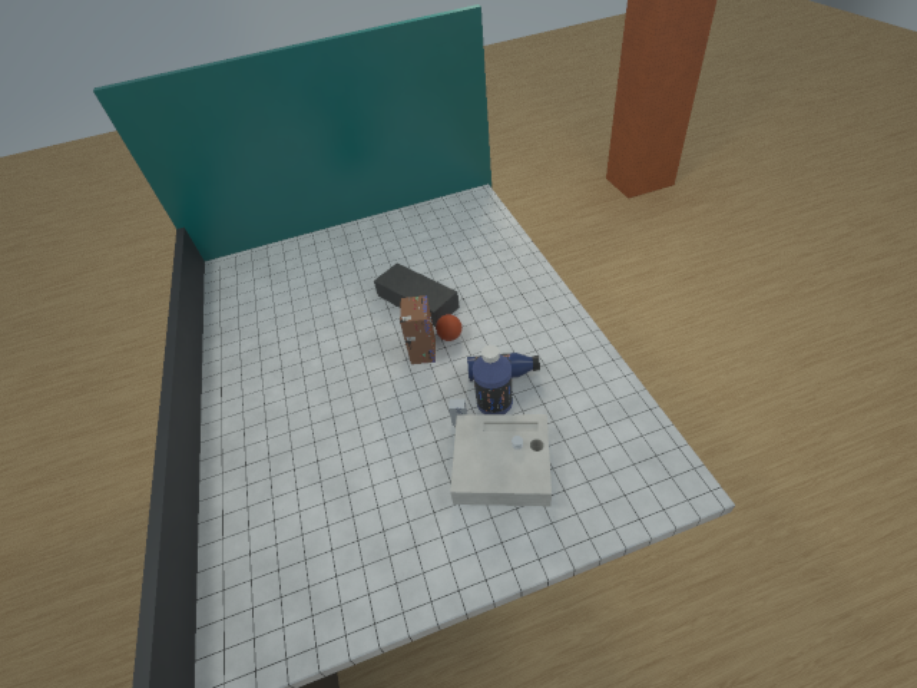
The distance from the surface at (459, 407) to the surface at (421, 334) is 6.9 in.
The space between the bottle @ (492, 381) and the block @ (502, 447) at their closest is 1.0 in.
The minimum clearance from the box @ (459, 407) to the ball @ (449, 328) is 7.1 in.
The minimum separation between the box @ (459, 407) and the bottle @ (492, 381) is 1.0 in.
